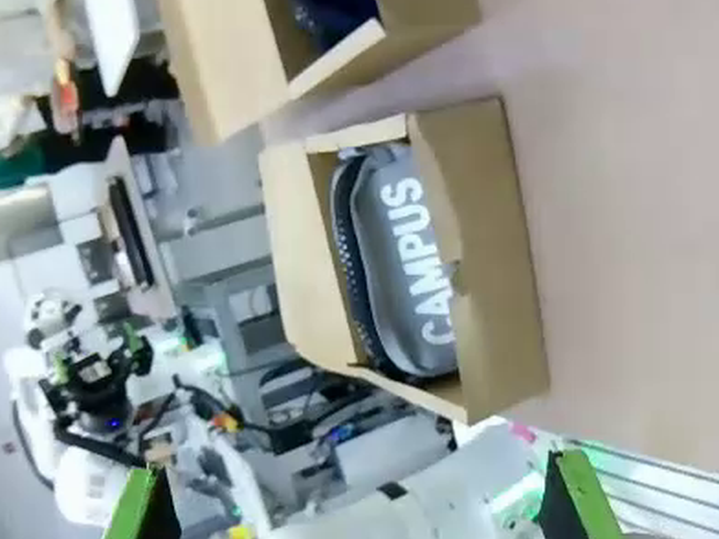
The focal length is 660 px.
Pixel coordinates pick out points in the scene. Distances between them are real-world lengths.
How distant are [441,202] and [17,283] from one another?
5749 mm

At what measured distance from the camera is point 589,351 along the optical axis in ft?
1.584

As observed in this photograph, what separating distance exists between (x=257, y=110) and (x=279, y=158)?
56mm

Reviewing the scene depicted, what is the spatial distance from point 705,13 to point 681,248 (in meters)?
0.144

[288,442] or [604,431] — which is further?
[288,442]

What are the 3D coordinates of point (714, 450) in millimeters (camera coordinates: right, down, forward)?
(240, 117, 393)

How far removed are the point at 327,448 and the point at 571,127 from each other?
2452 millimetres

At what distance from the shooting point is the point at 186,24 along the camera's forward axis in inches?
27.90

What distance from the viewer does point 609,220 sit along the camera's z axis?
430 millimetres

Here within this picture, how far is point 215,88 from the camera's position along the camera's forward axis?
699 millimetres

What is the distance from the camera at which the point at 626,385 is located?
0.456m

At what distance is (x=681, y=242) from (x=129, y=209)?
6.403ft

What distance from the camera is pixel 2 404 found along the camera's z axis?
521.2 cm

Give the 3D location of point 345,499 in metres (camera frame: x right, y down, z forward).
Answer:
(-0.050, 0.951, 2.653)

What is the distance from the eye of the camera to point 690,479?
0.593 meters

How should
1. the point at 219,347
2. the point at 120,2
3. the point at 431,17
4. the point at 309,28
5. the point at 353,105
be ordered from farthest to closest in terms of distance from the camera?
the point at 219,347
the point at 120,2
the point at 353,105
the point at 309,28
the point at 431,17

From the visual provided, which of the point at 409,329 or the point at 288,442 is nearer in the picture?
the point at 409,329

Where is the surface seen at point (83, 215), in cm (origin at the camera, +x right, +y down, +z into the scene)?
(-247.1, -50.9, 564.6)

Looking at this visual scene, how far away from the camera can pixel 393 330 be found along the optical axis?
583mm

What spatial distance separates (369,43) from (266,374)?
2.061 metres

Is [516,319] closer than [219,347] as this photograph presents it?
Yes

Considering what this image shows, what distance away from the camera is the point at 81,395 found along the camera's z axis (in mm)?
828

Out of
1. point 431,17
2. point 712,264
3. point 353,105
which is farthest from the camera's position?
point 353,105
